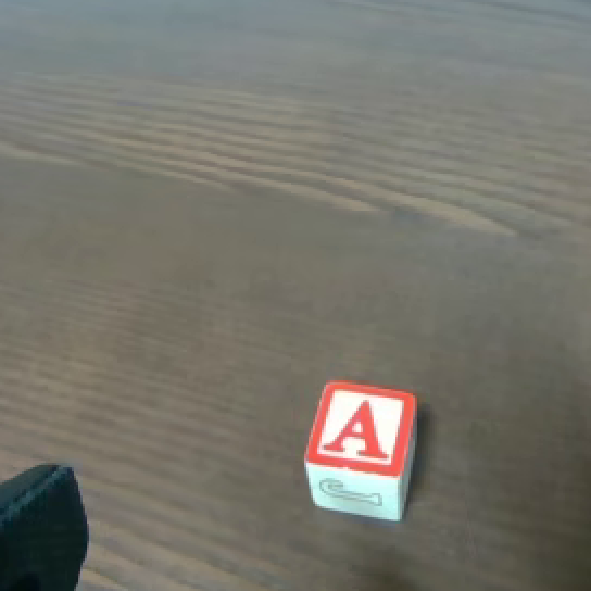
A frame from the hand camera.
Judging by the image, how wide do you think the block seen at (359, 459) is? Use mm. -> Roughly 31 mm.
